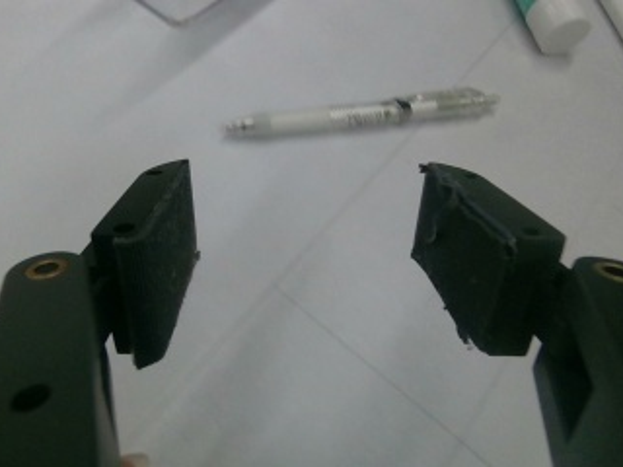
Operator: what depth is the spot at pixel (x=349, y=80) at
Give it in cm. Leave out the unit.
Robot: 23.5
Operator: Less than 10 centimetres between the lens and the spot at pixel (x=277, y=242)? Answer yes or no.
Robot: no
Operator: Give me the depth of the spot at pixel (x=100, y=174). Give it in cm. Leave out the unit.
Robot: 19.0
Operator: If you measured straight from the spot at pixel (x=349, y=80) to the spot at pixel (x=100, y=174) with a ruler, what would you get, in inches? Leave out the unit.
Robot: 5.5
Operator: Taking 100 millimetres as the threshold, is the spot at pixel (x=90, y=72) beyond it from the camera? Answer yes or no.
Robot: yes
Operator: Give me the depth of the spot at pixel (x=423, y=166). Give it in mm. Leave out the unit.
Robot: 118
